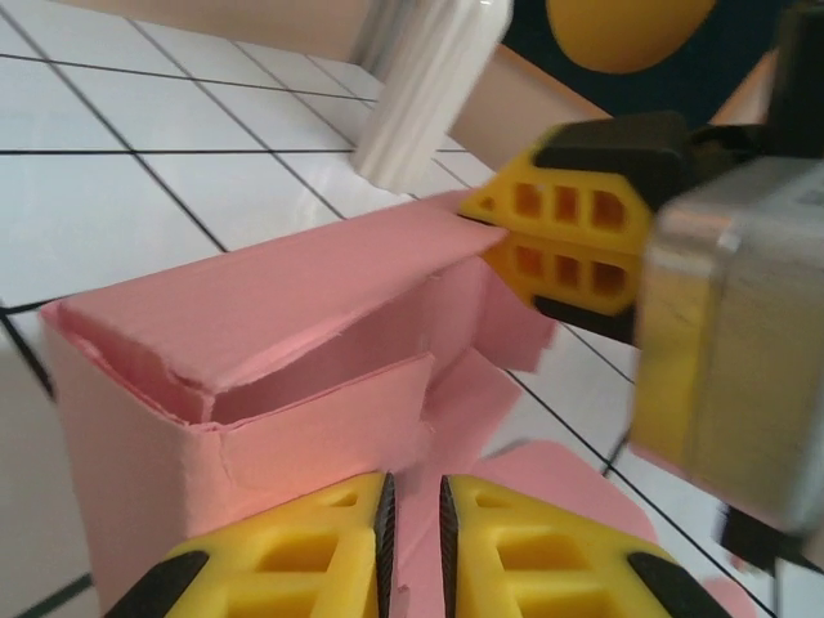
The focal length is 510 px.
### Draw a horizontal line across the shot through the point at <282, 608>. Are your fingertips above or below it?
The fingertips appear above the point at <282, 608> in the shot.

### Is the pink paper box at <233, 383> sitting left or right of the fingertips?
Confirmed: left.

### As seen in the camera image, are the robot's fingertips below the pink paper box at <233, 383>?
Yes.

